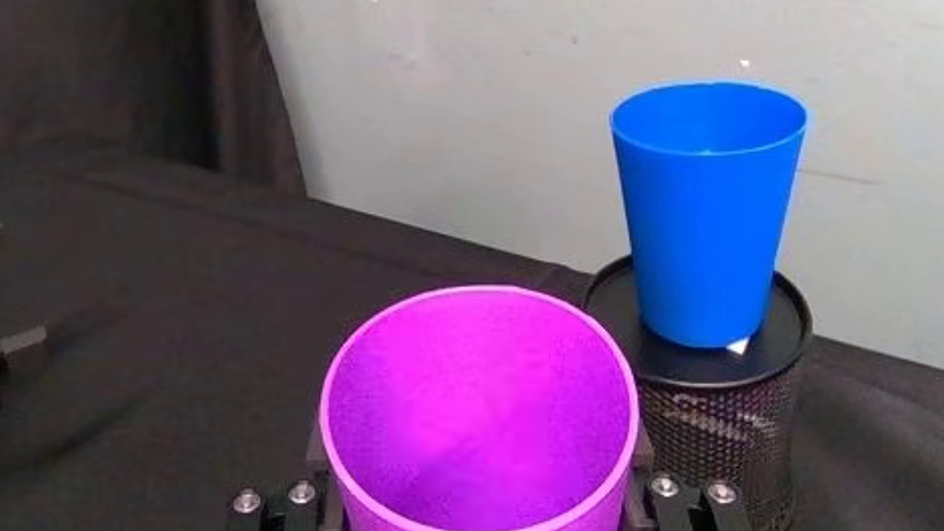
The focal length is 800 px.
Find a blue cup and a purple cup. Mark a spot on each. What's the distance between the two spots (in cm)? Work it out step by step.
Blue cup: at (723, 194), depth ≈ 24.4 cm
Purple cup: at (481, 406), depth ≈ 16.9 cm
Offset across the image ≈ 9.1 cm
Depth offset = 24.4 - 16.9 = 7.5 cm
Straight-line distance = √(offset across the image² + depth offset²) = √(9.1² + 7.5²) = 11.8 cm
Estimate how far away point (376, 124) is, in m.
0.963
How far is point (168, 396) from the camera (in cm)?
44.4
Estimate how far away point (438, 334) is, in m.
0.162
